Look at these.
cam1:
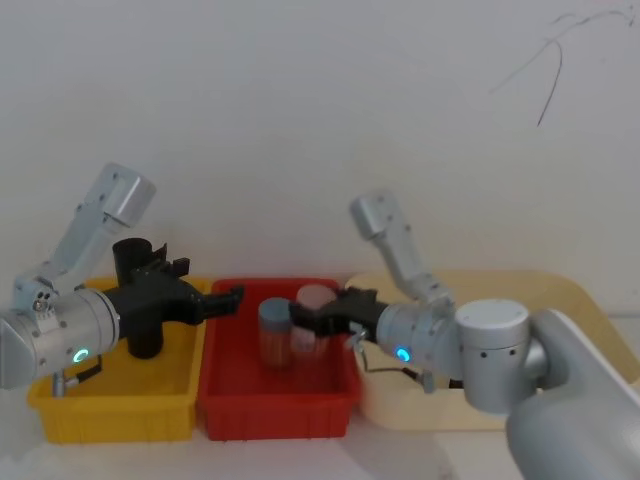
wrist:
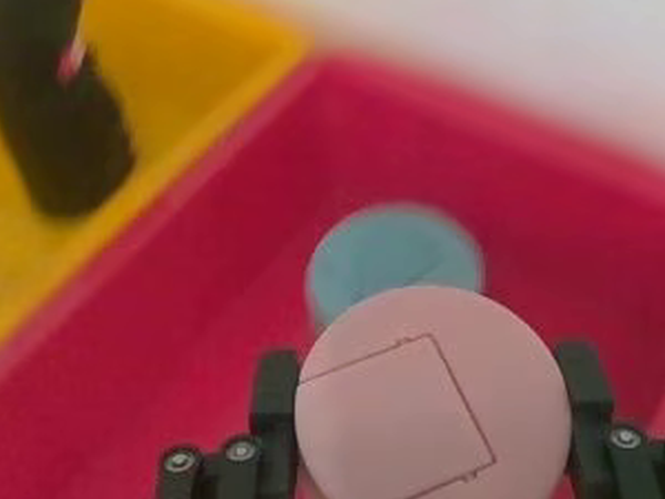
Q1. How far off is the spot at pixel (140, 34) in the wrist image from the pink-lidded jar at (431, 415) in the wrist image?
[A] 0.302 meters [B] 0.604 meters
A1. A

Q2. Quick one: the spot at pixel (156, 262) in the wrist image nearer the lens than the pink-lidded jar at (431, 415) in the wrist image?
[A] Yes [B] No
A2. B

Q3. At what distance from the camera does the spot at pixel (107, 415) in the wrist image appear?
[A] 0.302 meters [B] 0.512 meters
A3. A

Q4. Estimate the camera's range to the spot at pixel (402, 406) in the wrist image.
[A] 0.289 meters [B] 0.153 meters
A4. B

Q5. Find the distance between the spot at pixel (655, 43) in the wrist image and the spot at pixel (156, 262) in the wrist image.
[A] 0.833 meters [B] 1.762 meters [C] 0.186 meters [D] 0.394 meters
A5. C

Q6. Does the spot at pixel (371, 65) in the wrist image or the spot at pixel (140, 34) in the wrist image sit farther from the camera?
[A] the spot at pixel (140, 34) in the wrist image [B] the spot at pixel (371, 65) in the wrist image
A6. A

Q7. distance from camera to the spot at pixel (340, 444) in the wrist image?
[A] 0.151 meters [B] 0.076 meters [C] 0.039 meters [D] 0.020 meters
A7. A

